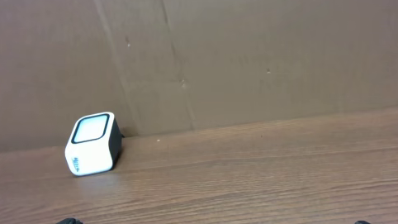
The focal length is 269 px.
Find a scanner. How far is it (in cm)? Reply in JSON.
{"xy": [92, 142], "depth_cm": 53.2}
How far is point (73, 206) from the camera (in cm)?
45.1
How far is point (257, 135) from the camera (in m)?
0.574
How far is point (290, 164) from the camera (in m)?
0.455
